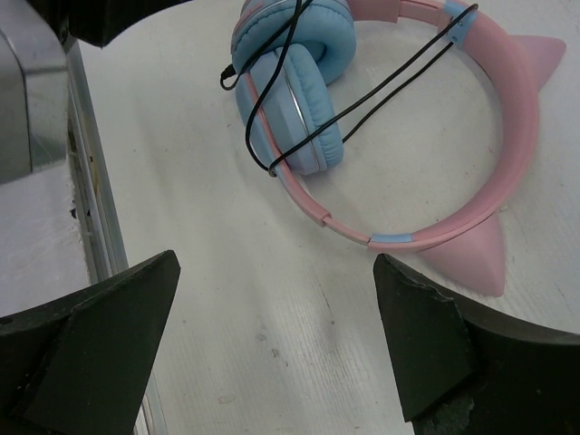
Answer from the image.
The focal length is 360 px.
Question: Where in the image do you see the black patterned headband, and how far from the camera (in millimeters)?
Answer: not in frame

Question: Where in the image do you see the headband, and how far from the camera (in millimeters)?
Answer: (x=517, y=117), 208 millimeters

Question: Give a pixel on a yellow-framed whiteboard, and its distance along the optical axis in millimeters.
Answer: not in this picture

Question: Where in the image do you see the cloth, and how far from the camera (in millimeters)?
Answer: cloth not found

